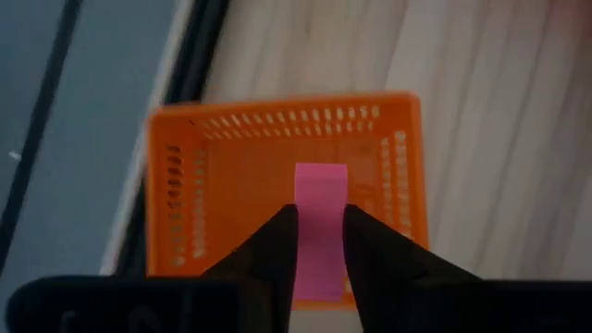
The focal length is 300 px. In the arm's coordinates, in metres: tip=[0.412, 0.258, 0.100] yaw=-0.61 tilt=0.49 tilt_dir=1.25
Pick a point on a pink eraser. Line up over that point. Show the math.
Pink eraser: at (321, 222)
Spot straight below the gripper: (325, 221)
Gap right in the picture ≈ -0.001 m
Gap up in the picture ≈ -0.001 m
Picture right, in the arm's axes = (cos(yaw), sin(yaw)) = (cos(-0.61), sin(-0.61)) = (0.820, -0.573)
Picture up, in the arm's axes = (-sin(yaw), cos(yaw)) = (0.573, 0.820)
Move = gap right * picture right + gap up * picture up = -0.001 * (0.820, -0.573) + (-0.001) * (0.573, 0.820) = (-0.001, 0.000) m
New position = tip + move = (0.412, 0.258) + (-0.001, 0.000) = (0.411, 0.258) m
Distance to move = sqrt((-0.001)^2 + 0.000^2) = 0.001 m
Already lined up (within 0.02 m)? 0.001 < 0.02, so yes
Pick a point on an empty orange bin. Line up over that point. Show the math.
Empty orange bin: at (177, 186)
Spot straight below the gripper: (325, 221)
Gap right in the picture ≈ -0.098 m
Gap up in the picture ≈ 0.018 m
Picture right, in the arm's axes = (cos(yaw), sin(yaw)) = (cos(-0.61), sin(-0.61)) = (0.820, -0.573)
Picture up, in the arm's axes = (-sin(yaw), cos(yaw)) = (0.573, 0.820)
Move = gap right * picture right + gap up * picture up = -0.098 * (0.820, -0.573) + 0.018 * (0.573, 0.820) = (-0.070, 0.071) m
New position = tip + move = (0.412, 0.258) + (-0.070, 0.071) = (0.342, 0.329) m
Distance to move = sqrt((-0.070)^2 + 0.071^2) = 0.100 m
Already lined up (within 0.02 m)? 0.100 >= 0.02, so no
